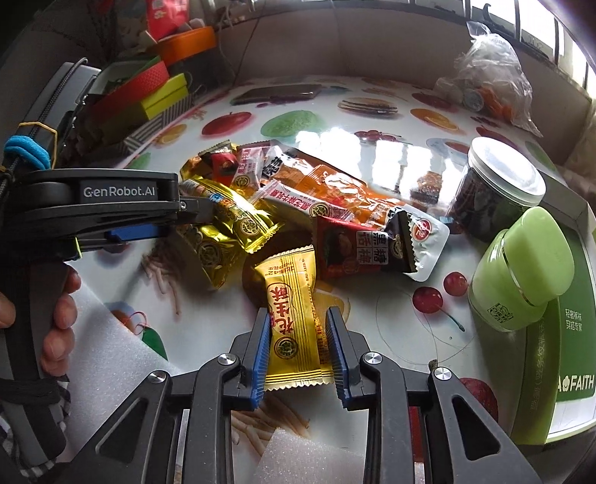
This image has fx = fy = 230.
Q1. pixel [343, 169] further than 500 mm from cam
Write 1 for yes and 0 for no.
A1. 0

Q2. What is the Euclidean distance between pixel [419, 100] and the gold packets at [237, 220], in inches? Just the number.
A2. 15.6

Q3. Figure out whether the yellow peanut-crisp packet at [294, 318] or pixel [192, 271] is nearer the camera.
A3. yellow peanut-crisp packet at [294, 318]

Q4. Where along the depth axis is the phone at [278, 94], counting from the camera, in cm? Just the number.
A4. 36.3

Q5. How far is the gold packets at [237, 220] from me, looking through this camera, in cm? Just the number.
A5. 15.1

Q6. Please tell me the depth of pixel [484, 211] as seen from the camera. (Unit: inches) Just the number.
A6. 5.1

